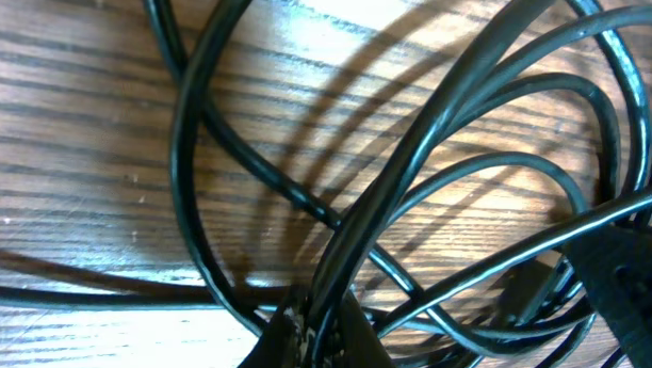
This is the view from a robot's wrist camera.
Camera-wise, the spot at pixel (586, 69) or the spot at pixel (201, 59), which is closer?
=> spot at pixel (201, 59)
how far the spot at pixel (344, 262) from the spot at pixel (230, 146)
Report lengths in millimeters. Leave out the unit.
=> 38
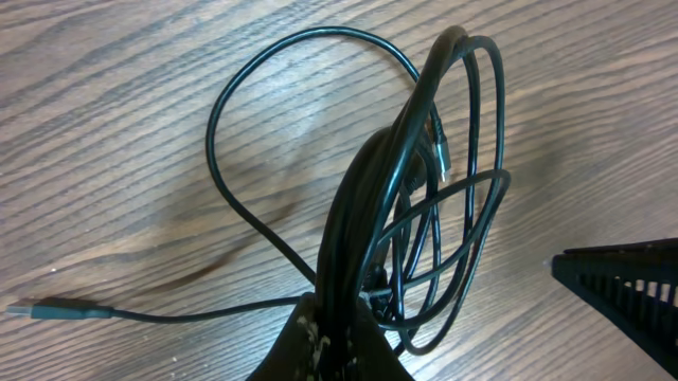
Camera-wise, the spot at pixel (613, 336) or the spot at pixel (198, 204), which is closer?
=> spot at pixel (198, 204)
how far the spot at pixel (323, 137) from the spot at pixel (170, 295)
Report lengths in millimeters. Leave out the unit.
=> 137
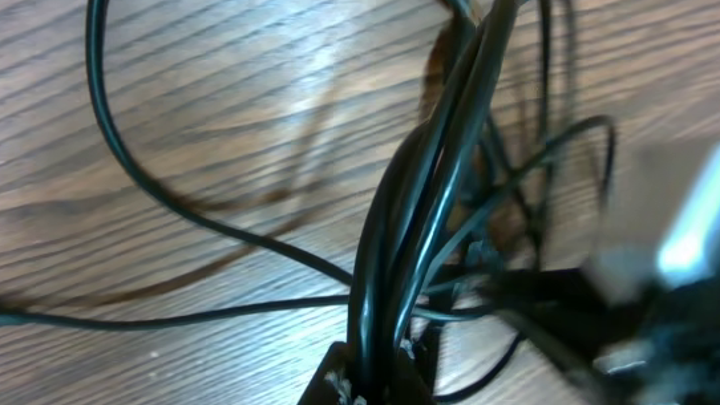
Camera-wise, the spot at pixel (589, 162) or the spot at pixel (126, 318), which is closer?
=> spot at pixel (126, 318)
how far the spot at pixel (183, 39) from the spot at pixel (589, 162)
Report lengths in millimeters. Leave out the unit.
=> 203
